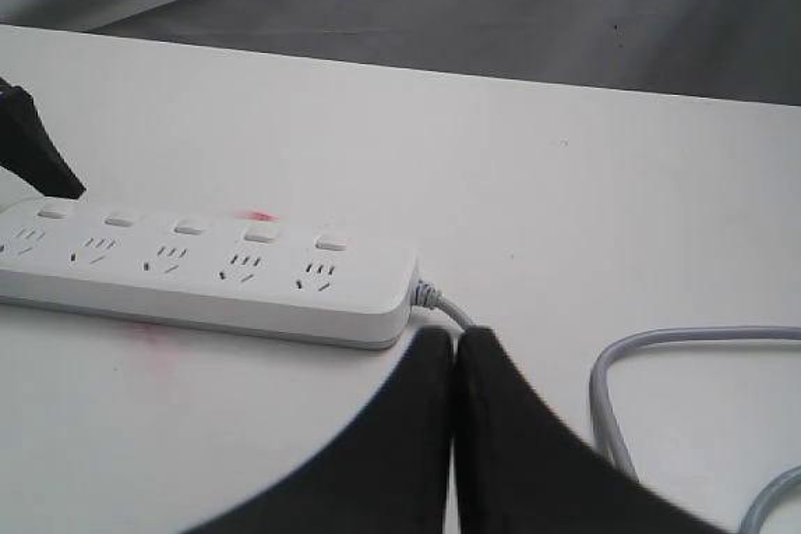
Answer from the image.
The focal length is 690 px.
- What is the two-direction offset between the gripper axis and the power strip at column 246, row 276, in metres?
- left by 0.108 m / down by 0.087 m
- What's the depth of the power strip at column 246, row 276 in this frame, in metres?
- 0.378 m
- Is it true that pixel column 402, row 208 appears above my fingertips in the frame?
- yes
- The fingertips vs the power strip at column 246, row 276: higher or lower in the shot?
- lower
